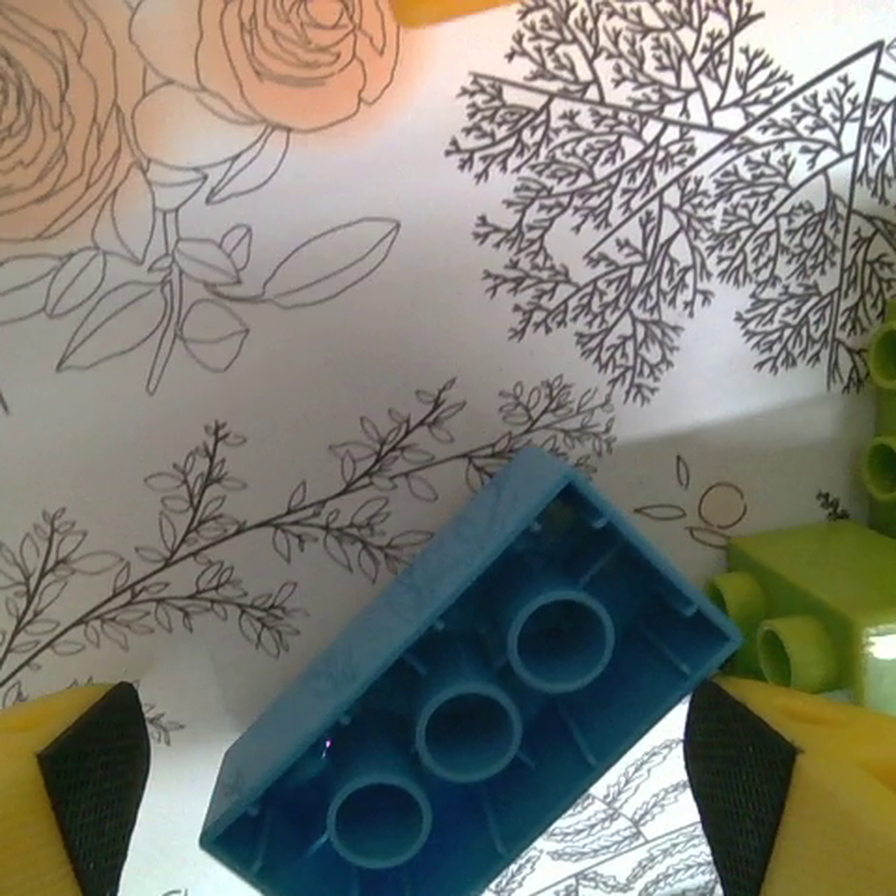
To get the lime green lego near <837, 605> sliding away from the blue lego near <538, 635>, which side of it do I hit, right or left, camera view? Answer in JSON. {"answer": "left"}
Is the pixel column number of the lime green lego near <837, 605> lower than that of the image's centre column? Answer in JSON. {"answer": "no"}
